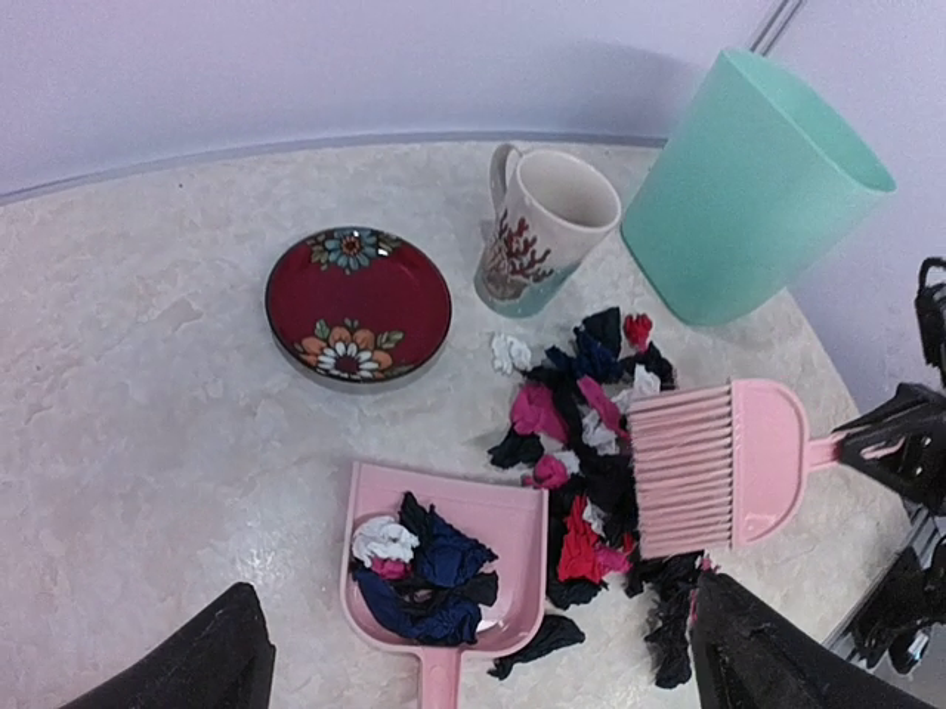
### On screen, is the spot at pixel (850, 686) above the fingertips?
No

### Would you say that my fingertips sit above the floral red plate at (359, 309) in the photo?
No

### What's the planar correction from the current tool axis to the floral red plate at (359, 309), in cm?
Left: 9.8 cm / down: 7.1 cm

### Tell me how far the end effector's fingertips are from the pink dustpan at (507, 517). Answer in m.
0.286 m

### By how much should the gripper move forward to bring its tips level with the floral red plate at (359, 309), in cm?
35.0 cm

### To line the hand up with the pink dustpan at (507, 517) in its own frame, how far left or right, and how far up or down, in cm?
Right: 2.4 cm / down: 18.3 cm

